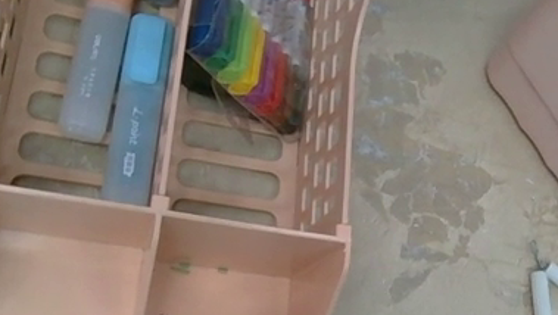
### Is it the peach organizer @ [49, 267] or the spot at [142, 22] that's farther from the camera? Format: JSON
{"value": "spot at [142, 22]"}

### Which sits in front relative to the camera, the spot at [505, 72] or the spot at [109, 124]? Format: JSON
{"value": "spot at [109, 124]"}

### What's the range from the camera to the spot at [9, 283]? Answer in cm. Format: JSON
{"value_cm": 29.4}

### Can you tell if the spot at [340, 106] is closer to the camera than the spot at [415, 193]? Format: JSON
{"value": true}

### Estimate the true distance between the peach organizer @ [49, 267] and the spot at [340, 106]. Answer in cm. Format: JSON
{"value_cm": 15.7}

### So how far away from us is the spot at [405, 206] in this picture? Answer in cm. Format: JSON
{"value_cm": 39.2}

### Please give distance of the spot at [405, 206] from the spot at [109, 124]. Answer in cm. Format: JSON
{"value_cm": 18.0}

